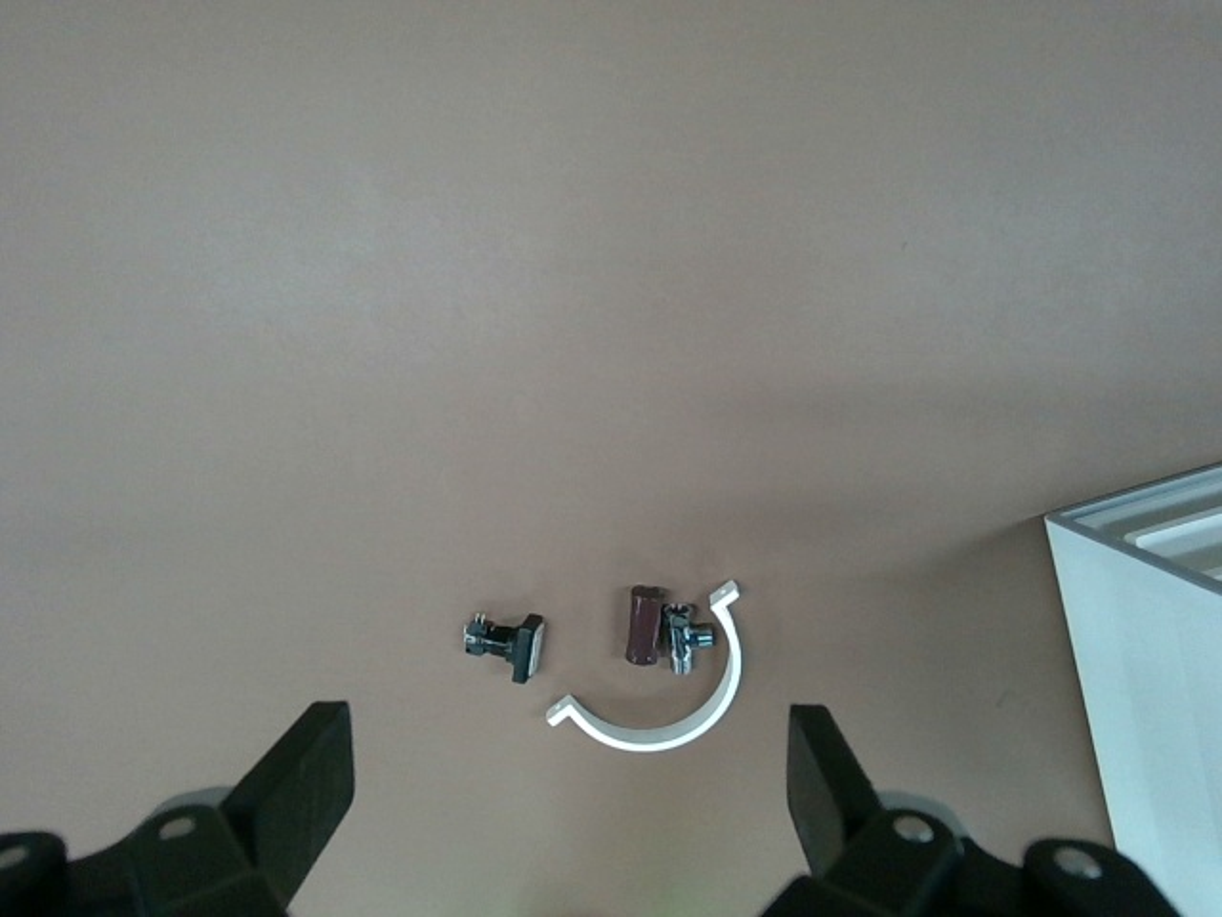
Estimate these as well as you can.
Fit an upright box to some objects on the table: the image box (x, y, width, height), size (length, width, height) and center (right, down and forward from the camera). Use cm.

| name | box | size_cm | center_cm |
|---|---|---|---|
| dark brown cylinder | [626, 585, 40, 80] | [6.3, 2.8, 2.3] | [2.9, 13.8, 62.5] |
| white curved handle | [546, 581, 197, 172] | [19.6, 9.6, 1.8] | [5.1, 19.9, 63.8] |

